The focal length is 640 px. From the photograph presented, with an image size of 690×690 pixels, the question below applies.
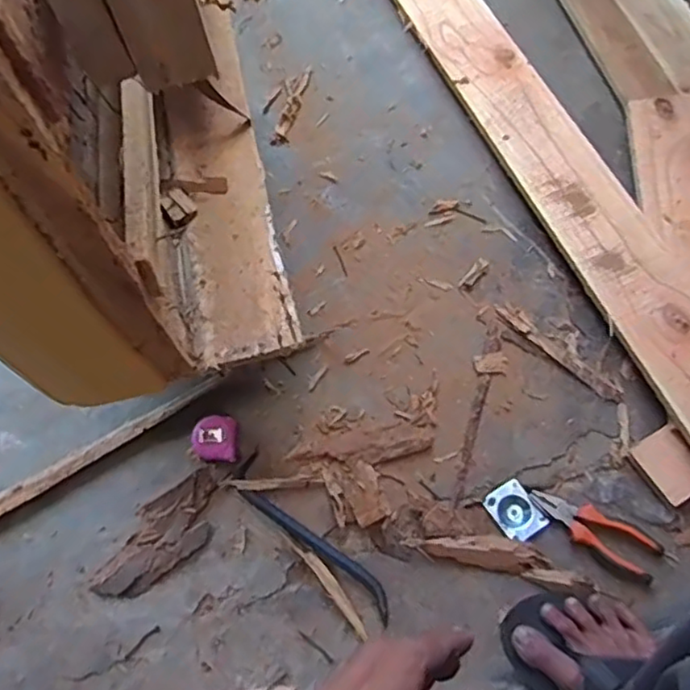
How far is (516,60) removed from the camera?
0.99m

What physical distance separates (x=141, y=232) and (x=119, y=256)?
0.05 m

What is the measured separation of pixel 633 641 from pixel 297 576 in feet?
1.23

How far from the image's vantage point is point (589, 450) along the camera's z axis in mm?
829

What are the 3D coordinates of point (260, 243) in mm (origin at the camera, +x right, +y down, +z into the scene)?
(-103, -124, 786)

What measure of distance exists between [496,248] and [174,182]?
0.46 meters

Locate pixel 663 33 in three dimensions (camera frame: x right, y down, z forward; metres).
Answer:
(0.512, -0.500, 1.030)

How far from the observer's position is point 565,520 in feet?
2.58

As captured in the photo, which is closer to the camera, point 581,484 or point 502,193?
point 581,484

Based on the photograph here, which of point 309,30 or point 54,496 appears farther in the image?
point 309,30

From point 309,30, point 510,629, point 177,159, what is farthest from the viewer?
point 309,30

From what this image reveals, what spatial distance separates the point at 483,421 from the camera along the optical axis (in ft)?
2.78

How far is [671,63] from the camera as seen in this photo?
3.303 feet

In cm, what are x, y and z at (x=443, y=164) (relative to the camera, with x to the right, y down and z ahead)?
(15.2, -27.8, 98.7)

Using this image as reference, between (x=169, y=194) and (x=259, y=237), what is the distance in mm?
135

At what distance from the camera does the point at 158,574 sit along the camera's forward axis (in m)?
0.79

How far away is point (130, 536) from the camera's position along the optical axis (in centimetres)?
79.8

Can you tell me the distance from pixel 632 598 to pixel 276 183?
73.3cm

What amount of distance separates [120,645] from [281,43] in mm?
929

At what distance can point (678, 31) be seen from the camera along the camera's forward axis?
1038 millimetres

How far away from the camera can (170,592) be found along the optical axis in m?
0.78

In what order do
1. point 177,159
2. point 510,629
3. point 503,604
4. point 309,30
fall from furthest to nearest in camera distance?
1. point 309,30
2. point 177,159
3. point 503,604
4. point 510,629
